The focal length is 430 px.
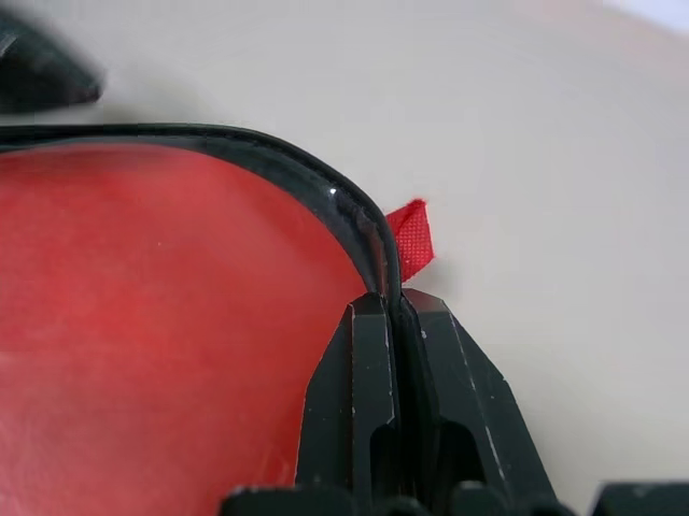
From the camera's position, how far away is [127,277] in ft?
0.386

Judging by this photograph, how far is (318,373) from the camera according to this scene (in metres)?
0.068

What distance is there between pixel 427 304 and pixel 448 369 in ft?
0.053

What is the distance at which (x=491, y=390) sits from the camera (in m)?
0.063

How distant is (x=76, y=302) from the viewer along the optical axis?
4.49 inches

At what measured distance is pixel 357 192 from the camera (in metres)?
0.123

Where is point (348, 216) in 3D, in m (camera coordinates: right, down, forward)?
(0.003, -0.012, 0.123)

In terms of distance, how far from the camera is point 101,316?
0.112 meters

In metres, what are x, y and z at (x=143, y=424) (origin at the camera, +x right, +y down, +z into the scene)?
(-0.047, 0.040, 0.100)

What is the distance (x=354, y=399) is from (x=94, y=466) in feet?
0.242

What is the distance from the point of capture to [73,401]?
0.337ft

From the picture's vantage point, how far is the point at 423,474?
63 mm

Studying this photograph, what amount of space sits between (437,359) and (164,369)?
0.072 meters

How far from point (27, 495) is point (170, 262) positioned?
0.204ft

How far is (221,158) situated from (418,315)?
10.3 cm

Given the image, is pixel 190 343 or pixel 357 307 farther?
pixel 190 343

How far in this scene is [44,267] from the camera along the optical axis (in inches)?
4.68

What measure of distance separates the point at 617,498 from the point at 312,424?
0.038 meters

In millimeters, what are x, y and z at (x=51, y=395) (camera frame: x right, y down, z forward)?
(-71, 34, 103)

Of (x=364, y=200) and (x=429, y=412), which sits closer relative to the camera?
(x=429, y=412)

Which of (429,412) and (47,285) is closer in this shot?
(429,412)
